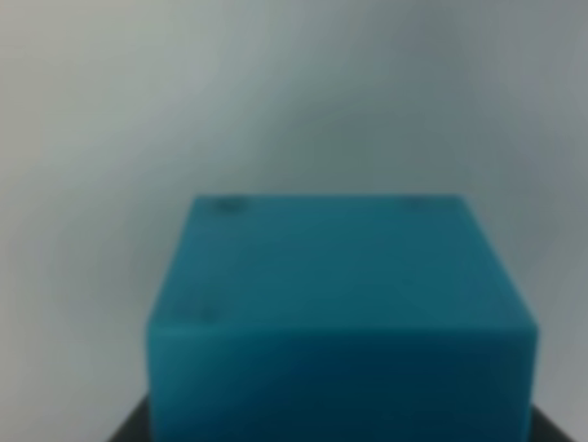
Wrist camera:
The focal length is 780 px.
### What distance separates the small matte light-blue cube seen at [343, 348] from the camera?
9.2 cm.

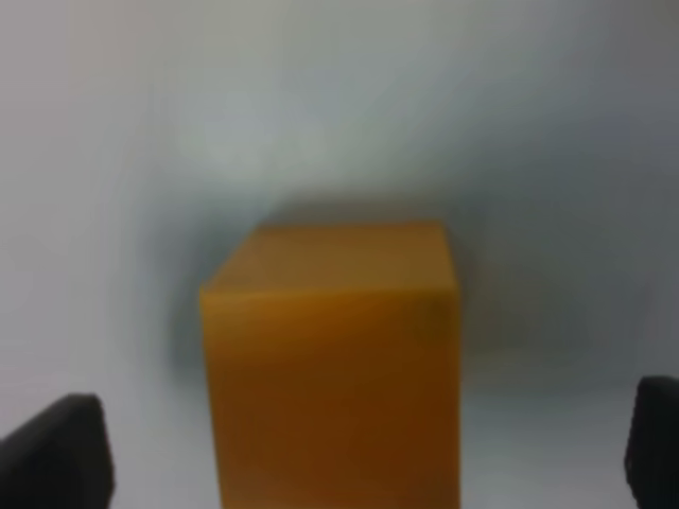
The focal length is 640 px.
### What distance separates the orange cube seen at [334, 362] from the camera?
9.6 cm.

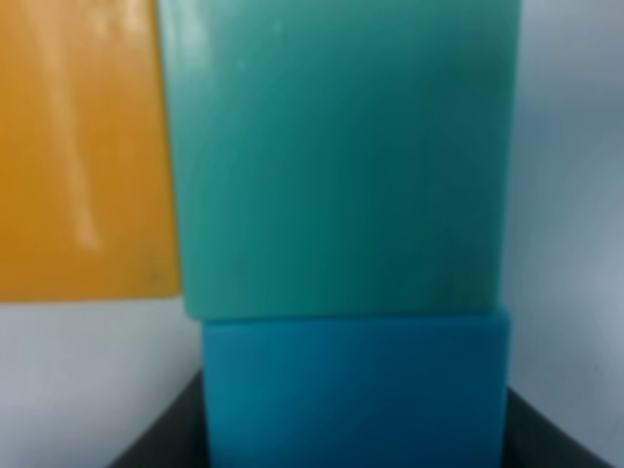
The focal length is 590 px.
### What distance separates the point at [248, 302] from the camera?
8.7 cm.

